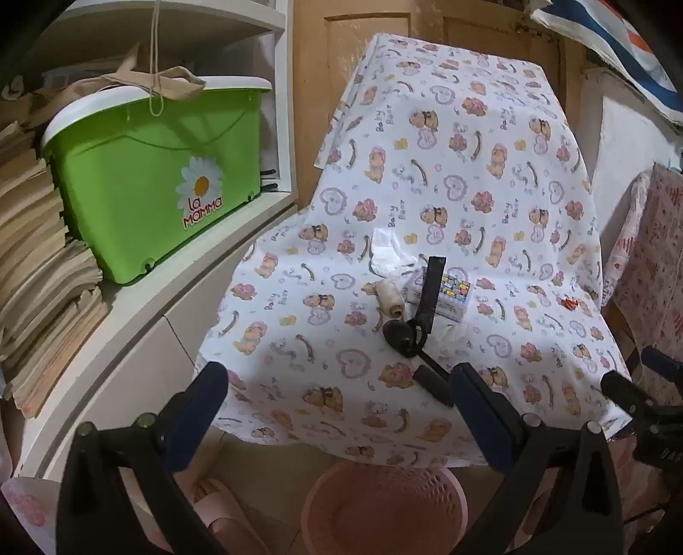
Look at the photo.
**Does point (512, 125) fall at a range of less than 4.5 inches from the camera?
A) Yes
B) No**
B

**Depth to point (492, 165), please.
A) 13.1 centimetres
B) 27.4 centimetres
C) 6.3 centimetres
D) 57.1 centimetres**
B

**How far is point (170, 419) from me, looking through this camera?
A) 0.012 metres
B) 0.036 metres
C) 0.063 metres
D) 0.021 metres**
C

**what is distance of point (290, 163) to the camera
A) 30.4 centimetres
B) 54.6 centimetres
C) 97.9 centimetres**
B

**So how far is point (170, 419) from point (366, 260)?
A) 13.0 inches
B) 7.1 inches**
A

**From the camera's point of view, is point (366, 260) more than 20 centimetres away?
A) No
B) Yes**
B

